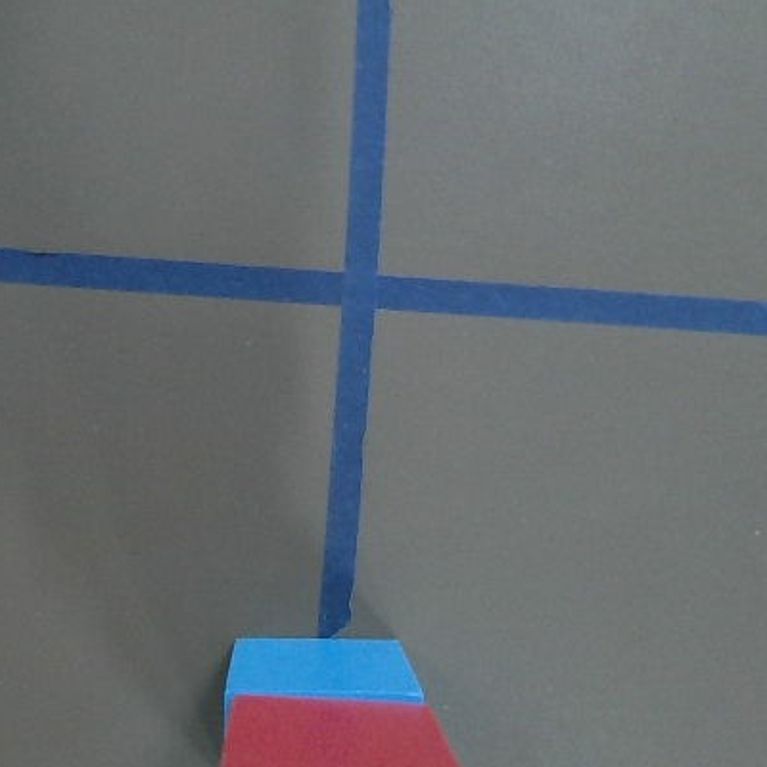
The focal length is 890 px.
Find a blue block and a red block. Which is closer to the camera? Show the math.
Blue block: at (361, 662), depth ≈ 24.6 cm
Red block: at (288, 744), depth ≈ 18.9 cm
Compare the depths: 18.9 < 24.6
Closer: red block
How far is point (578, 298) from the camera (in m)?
0.265
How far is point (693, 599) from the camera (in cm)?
27.1
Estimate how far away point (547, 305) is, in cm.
26.5
